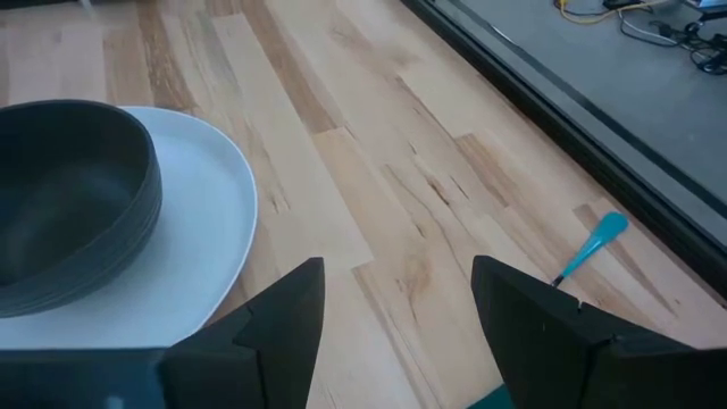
planar end effector move to the plate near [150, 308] ... Left: 155mm, down: 95mm.
gripper lateral delta to the small black bowl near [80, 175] ... Left: 222mm.
the small black bowl depth along approach from the fingertips ... 166mm.
